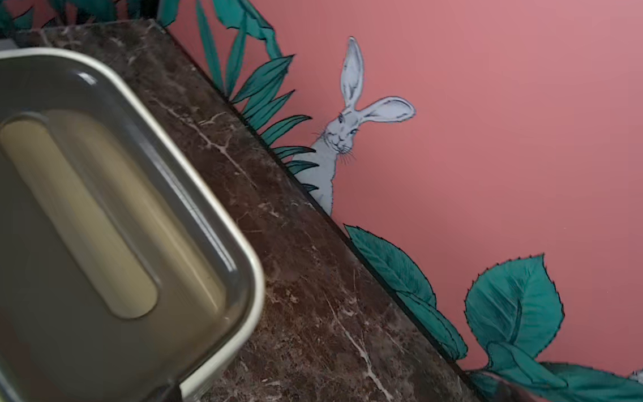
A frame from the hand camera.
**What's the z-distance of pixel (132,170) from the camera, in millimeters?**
210mm

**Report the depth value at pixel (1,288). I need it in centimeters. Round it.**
16cm

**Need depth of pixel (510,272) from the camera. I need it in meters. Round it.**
0.61m

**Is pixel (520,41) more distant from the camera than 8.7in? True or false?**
true

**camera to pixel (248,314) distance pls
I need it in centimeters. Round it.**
19cm

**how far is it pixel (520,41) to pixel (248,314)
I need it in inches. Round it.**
19in

